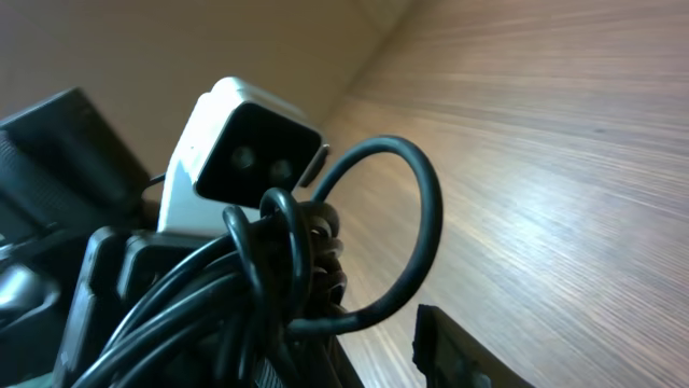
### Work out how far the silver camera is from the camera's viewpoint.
The silver camera lies at roughly 12.7 centimetres from the camera.

